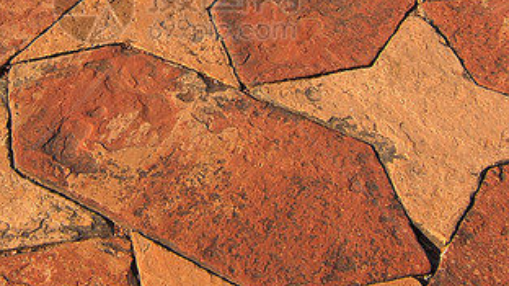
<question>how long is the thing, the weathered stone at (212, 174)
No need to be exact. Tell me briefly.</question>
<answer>The physical length of the weathered stone at (212, 174) comes to roughly 420 millimeters.</answer>
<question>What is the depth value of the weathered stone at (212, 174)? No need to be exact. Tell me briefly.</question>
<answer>Along the camera's viewing axis, the weathered stone at (212, 174) is 890 millimeters out.</answer>
